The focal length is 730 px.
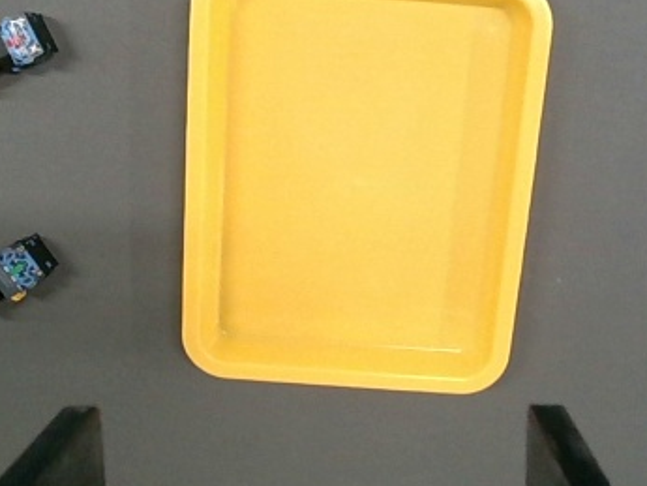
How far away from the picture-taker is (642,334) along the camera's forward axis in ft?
2.016

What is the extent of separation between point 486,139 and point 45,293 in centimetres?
38.7

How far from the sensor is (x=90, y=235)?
1.990 ft

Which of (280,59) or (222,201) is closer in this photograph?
(280,59)

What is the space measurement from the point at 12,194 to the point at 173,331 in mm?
174

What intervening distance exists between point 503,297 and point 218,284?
0.762ft

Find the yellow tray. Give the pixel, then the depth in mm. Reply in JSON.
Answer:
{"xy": [362, 192], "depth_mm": 583}

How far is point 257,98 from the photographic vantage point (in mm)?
563

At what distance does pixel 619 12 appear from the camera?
1.752ft

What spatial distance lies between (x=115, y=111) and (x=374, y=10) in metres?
0.219

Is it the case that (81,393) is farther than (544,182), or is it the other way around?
(81,393)

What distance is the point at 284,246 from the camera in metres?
0.599

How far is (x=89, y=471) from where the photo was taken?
15.2 centimetres

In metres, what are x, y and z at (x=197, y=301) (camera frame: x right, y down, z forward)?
(-0.100, 0.045, 0.590)

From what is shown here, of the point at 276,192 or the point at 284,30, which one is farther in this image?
the point at 276,192

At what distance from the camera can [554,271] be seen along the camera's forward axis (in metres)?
0.600

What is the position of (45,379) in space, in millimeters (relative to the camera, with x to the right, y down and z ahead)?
(-240, 117, 649)

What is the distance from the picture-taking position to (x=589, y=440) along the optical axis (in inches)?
25.45
